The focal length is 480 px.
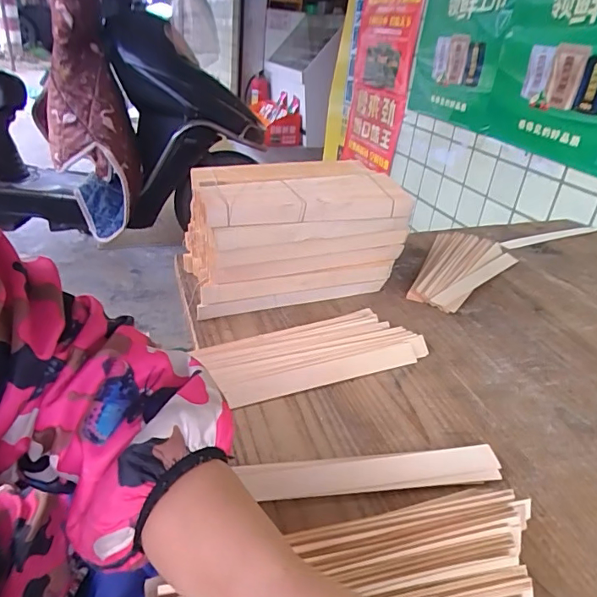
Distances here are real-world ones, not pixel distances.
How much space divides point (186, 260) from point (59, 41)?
3.323 ft

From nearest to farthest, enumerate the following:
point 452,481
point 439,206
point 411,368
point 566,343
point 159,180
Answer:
point 452,481
point 411,368
point 566,343
point 439,206
point 159,180

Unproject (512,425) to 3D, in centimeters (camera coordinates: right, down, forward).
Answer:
(19.8, 11.8, 44.0)

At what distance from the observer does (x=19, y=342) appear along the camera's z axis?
0.25 m

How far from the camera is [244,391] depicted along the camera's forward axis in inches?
17.83

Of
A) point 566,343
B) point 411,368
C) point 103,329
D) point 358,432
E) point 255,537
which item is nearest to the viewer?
point 255,537

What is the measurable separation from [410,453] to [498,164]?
98.1 centimetres

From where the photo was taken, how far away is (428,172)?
145.1 centimetres

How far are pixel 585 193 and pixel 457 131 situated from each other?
44.2 cm

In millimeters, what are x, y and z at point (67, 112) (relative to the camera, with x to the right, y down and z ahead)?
(-648, -522, 1332)

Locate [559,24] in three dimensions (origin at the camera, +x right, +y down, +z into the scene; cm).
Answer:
(54.4, -57.2, 99.1)

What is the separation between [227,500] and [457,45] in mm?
1322

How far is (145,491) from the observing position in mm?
238

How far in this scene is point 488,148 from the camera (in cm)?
119.4

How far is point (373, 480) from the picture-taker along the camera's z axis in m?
0.37

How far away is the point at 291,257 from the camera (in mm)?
571

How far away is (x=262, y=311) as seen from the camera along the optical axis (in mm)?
595

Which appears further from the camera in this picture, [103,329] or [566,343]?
[566,343]

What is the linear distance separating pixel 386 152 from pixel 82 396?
1.58 metres

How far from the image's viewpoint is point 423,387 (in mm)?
483

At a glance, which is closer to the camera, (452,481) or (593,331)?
(452,481)

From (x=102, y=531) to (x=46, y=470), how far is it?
0.267ft

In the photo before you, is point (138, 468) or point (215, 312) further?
point (215, 312)
